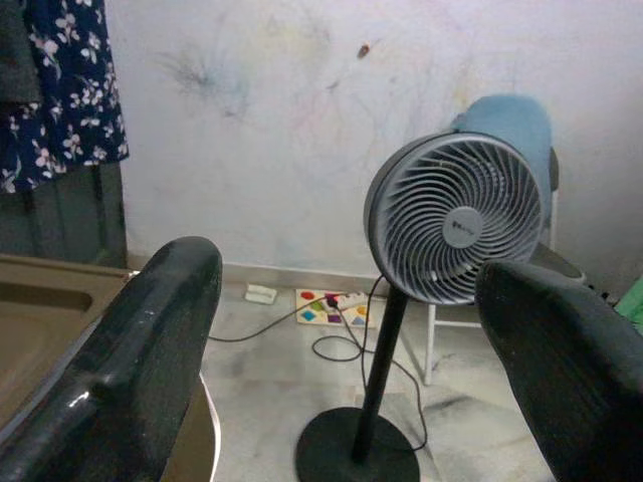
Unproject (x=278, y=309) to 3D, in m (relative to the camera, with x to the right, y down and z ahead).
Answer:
(-0.150, 0.229, 1.378)

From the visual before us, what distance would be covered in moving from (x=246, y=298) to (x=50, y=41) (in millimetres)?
882

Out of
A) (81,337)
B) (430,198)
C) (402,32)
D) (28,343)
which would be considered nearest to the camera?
(81,337)

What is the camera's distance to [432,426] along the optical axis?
1049 mm

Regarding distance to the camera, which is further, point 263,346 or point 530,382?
point 263,346

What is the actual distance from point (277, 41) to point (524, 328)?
1.244m

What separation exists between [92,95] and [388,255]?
774 mm

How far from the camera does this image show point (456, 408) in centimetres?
111.6

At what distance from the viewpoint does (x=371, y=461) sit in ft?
3.030

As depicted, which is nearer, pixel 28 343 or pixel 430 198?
pixel 28 343

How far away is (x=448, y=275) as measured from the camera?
61.0 centimetres

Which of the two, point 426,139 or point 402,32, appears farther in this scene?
point 402,32

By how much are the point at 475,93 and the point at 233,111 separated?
29.36 inches

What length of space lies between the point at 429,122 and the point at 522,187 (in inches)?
30.29

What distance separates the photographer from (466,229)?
57.7 cm

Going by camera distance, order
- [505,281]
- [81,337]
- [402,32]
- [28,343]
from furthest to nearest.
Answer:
[402,32] > [28,343] > [505,281] > [81,337]

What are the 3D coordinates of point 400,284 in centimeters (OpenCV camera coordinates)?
(11.3, 6.3, 59.9)

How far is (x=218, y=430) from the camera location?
15.64 inches

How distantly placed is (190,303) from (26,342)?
0.258 m

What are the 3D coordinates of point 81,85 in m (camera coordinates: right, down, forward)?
(-0.526, -0.340, 0.886)

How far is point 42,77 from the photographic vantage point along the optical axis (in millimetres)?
796

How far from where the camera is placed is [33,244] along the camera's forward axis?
90.6cm

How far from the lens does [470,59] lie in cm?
121.4
